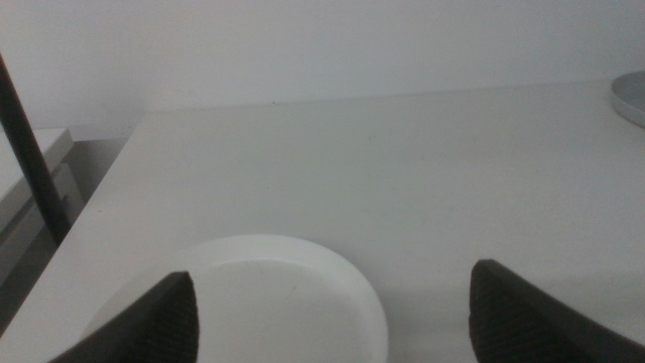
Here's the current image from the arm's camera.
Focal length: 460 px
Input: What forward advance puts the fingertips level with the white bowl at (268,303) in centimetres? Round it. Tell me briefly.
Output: 16 centimeters forward.
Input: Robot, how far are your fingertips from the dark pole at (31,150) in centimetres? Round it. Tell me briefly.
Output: Around 37 centimeters to the dark pole at (31,150).
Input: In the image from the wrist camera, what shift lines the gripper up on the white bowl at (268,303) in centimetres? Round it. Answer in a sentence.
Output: That's 4 centimeters to the left and 12 centimeters down.
